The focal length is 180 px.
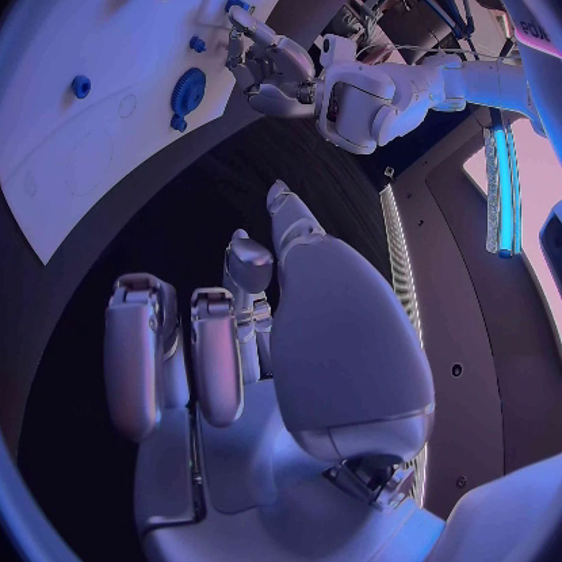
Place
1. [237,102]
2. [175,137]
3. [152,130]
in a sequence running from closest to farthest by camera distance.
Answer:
[152,130]
[175,137]
[237,102]

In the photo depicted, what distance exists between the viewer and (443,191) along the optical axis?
1505mm

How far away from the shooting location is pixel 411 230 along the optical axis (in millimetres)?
1782

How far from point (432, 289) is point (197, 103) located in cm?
188.9

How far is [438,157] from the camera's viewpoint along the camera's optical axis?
1.702 meters

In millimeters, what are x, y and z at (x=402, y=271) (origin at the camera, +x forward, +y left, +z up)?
(1687, -1300, 70)

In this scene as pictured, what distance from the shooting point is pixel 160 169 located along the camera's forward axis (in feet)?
0.938

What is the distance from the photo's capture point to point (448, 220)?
135.8 cm

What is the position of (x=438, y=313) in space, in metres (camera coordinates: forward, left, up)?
(1.191, -1.325, -0.238)

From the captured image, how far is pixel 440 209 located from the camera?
1485 millimetres

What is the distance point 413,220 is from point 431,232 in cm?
32.7

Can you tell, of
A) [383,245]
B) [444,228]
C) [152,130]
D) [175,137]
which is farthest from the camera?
[383,245]

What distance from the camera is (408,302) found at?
1486mm

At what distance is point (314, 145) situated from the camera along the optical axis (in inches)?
61.26

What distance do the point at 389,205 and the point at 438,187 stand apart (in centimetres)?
73.6

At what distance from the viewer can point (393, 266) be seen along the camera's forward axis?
182.1cm

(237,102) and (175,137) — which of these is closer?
(175,137)

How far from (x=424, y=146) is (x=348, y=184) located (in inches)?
62.36

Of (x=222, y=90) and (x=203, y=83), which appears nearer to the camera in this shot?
(x=203, y=83)

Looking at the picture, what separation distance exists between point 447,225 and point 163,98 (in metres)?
2.231

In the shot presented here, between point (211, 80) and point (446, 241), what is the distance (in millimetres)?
2062

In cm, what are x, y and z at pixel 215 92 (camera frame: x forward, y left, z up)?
(25.9, 12.6, 28.1)
